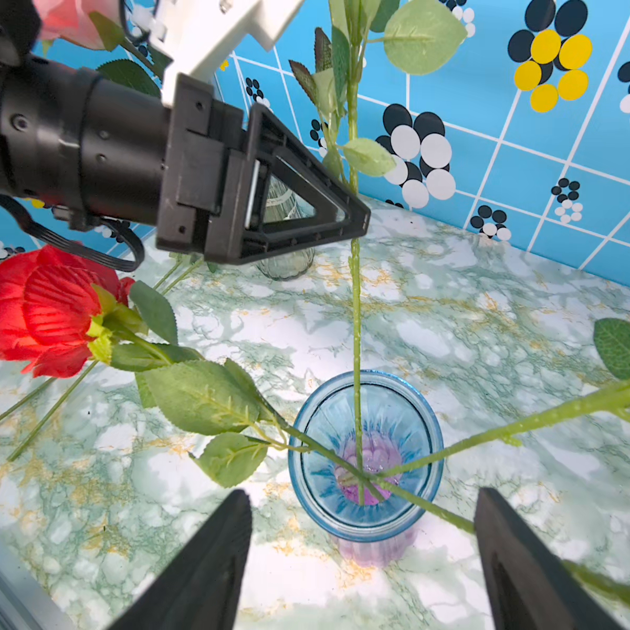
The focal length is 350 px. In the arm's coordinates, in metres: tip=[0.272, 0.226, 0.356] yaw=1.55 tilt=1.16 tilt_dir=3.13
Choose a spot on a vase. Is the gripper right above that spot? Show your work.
Vase: pixel (370, 530)
Where the gripper would land: (359, 591)
Error right in the image ~ 0.008 m
Error up in the image ~ 0.016 m
Image right, in the arm's axes = (cos(yaw), sin(yaw)) = (cos(1.55), sin(1.55)) = (0.021, 1.000)
Image up, in the arm's axes = (-sin(yaw), cos(yaw)) = (-1.000, 0.021)
Move = error right * image right + error up * image up = 0.008 * (0.021, 1.000) + 0.016 * (-1.000, 0.021) = (-0.016, 0.008) m
New position = tip + move = (0.272, 0.226) + (-0.016, 0.008) = (0.256, 0.234) m
Length of the move = sqrt((-0.016)**2 + 0.008**2) = 0.018 m
Lined up (within 0.02 m)? 0.018 < 0.02, so yes
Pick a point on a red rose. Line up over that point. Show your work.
Red rose: pixel (41, 307)
Where the gripper would land: (359, 591)
Error right in the image ~ -0.173 m
Error up in the image ~ 0.099 m
Image right, in the arm's axes = (cos(yaw), sin(yaw)) = (cos(1.55), sin(1.55)) = (0.021, 1.000)
Image up, in the arm's axes = (-sin(yaw), cos(yaw)) = (-1.000, 0.021)
Move = error right * image right + error up * image up = -0.173 * (0.021, 1.000) + 0.099 * (-1.000, 0.021) = (-0.103, -0.171) m
New position = tip + move = (0.272, 0.226) + (-0.103, -0.171) = (0.169, 0.055) m
Length of the move = sqrt((-0.103)**2 + (-0.171)**2) = 0.200 m
Already lined up (within 0.02 m)? 0.200 >= 0.02, so no
